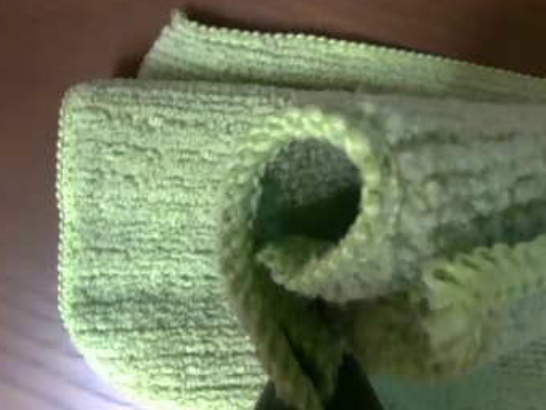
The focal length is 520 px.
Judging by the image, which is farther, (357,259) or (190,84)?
(190,84)

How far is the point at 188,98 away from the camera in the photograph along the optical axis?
145 mm

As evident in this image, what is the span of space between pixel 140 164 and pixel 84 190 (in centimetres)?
1.8

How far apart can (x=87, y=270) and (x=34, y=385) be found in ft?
0.20

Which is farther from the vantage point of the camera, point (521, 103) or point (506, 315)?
point (521, 103)

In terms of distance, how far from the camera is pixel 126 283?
6.06 inches

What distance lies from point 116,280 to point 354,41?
99mm

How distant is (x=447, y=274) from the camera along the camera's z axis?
0.09 m

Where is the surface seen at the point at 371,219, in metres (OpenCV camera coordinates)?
(0.017, 0.002, 0.088)

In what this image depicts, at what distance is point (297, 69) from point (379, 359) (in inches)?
3.47

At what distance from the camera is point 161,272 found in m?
0.15

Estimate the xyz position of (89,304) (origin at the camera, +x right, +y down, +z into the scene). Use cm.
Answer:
(-5.3, 2.9, 15.5)

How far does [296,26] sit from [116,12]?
55mm

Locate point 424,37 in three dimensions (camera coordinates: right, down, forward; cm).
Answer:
(4.5, -4.9, 15.0)

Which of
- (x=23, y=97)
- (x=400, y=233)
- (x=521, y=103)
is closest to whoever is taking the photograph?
(x=400, y=233)

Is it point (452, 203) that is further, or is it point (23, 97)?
point (23, 97)

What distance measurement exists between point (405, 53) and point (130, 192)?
88 mm

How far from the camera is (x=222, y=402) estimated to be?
0.15 meters

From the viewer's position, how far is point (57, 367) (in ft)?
0.60

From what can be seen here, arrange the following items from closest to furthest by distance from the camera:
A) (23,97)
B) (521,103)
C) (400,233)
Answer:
(400,233) < (521,103) < (23,97)

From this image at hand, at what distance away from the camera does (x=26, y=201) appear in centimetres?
17.3

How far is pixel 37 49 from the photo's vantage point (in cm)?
16.5

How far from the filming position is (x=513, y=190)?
0.10 m
